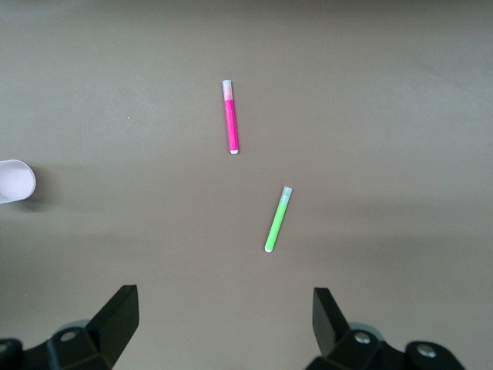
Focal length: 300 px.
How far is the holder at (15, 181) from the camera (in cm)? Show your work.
Actual span ~ 7.5 cm
Opposite edges: (18, 160), (18, 200)
Span in pixels = 200 - 160 = 40 px
Depth = focal length * actual span / span in pixels = 300 * 7.5 / 40 = 56.2 cm
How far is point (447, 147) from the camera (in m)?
0.543
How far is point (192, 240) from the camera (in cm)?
59.2
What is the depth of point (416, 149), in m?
0.546
